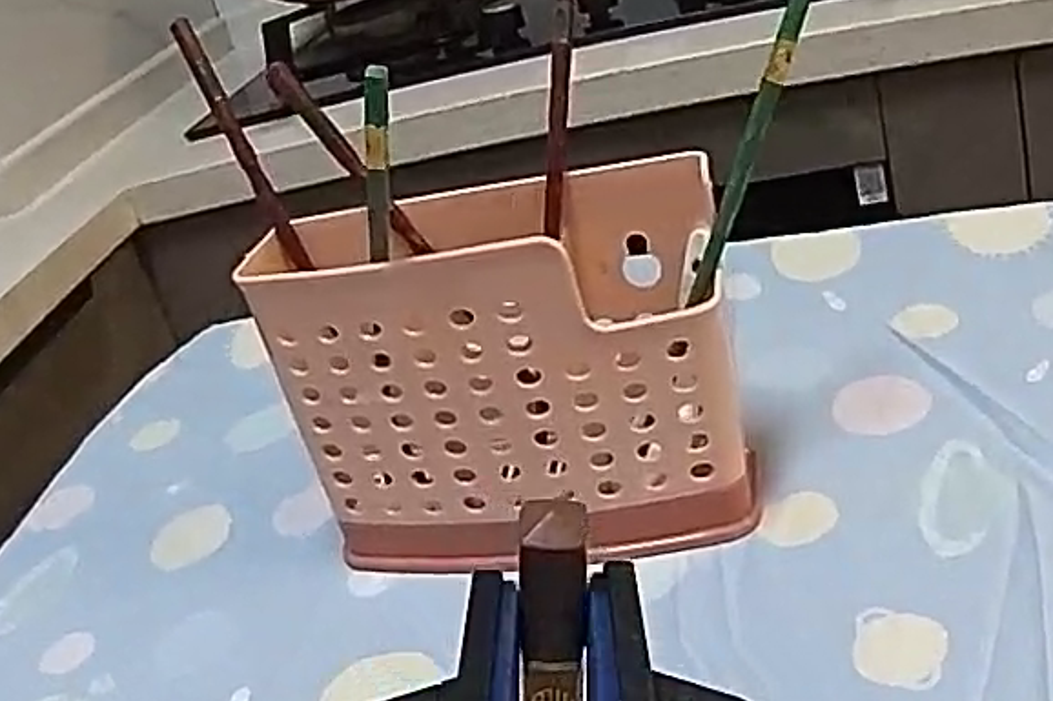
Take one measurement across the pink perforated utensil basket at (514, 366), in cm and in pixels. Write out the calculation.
Real size ≈ 18.0 cm
Edge pixels: (292, 413), (729, 342)
Size in pixels = √((729 - 292)² + (413 - 342)²) = 443 px
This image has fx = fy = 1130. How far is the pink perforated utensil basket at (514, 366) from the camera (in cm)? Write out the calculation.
Distance from the camera = focal length × real size / size in pixels = 1130 × 18.0 / 443 = 45.9 cm
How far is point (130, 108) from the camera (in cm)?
124.6
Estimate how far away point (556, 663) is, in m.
0.111
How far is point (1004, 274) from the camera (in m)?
0.574
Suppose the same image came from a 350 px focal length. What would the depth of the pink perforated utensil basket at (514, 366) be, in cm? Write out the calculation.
Distance from the camera = focal length × real size / size in pixels = 350 × 18.0 / 443 = 14.2 cm
